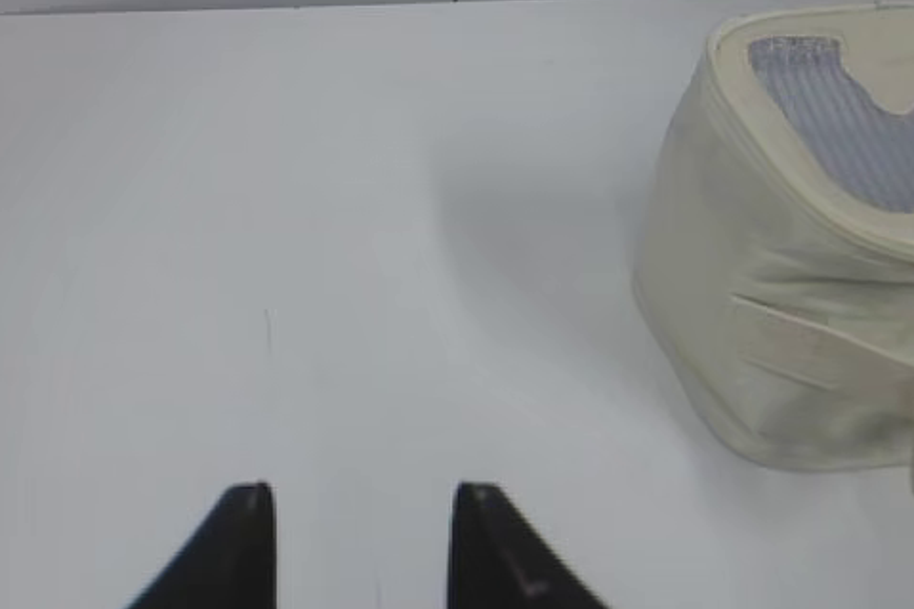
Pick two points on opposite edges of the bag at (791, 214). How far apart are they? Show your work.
True size ≈ 19.4 cm
Edge pixels: (791, 10), (791, 468)
Size in the image = 468 - 10 = 458 px
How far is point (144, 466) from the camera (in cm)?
42.1
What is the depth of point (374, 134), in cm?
58.6
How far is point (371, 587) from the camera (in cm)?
38.0
